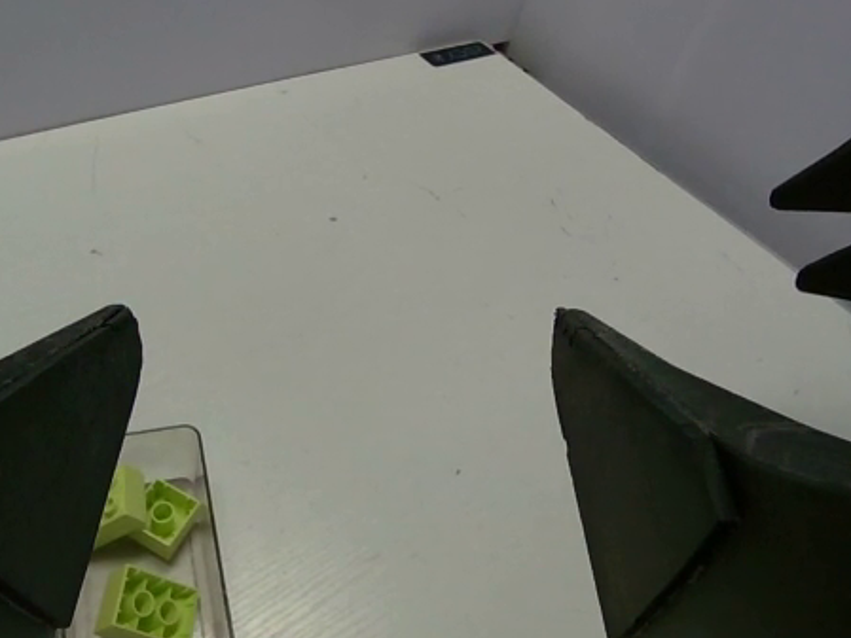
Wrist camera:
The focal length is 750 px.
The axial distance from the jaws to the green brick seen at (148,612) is 13 mm.
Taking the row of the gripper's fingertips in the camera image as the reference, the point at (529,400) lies below it.
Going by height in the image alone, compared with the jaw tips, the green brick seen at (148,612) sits lower.
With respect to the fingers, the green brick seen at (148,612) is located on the left.
